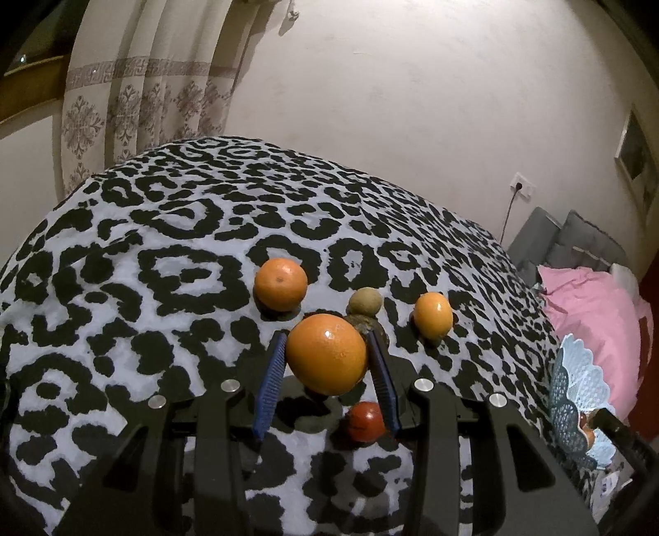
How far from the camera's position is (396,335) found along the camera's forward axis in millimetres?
212

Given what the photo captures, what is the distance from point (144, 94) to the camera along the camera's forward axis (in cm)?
38.7

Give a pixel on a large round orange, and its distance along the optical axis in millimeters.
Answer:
(325, 353), 104 millimeters

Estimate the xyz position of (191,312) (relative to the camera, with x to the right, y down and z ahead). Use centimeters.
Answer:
(-9.5, 2.8, 16.0)

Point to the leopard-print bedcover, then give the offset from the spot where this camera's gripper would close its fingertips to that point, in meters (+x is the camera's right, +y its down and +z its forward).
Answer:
[164,264], offset (-0.131, -0.041, 0.045)

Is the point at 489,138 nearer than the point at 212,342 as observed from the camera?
No

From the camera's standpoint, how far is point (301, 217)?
28.1 cm

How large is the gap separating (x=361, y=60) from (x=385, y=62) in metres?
0.104

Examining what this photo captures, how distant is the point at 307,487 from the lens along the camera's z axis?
0.103 m

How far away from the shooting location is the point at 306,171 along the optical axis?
1.289ft

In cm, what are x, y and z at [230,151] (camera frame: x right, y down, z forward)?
(-16.4, -20.5, 37.3)

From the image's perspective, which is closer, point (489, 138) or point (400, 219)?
point (400, 219)

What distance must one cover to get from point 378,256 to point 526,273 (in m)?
1.312

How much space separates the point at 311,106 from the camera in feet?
3.129

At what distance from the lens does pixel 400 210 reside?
0.414 m

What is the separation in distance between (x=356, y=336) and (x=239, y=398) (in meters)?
0.058

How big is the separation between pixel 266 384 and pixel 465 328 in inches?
9.54

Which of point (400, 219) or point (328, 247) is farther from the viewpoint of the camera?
point (400, 219)

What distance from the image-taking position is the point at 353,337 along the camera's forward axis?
0.362 ft
